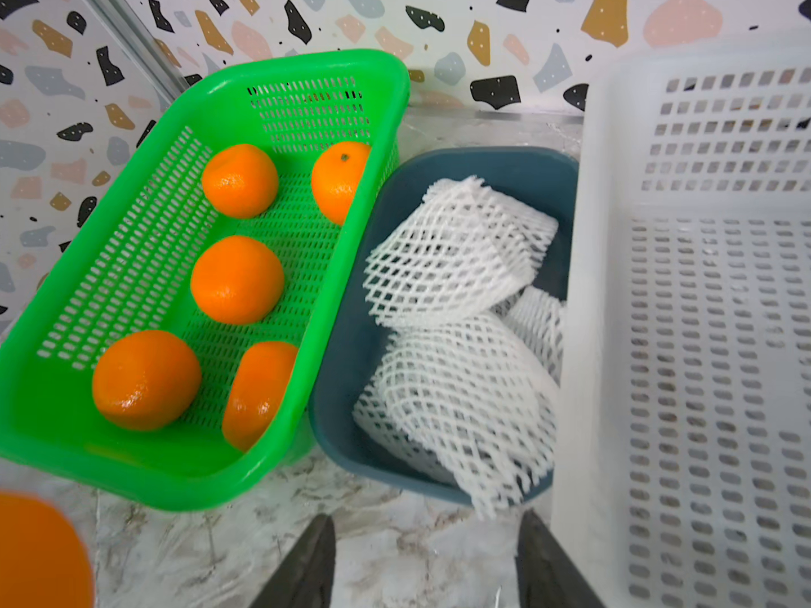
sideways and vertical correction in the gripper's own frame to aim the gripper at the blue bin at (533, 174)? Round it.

right by 8 cm, up by 5 cm

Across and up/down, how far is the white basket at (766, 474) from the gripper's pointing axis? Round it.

right by 20 cm, down by 9 cm

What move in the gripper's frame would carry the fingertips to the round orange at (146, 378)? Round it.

left by 22 cm, down by 8 cm, forward by 18 cm

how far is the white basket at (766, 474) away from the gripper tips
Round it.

24 cm

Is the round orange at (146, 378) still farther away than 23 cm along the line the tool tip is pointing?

nope

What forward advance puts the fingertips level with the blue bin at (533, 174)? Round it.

26 cm

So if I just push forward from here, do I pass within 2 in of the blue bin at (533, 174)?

nope

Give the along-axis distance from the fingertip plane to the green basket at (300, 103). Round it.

39 cm

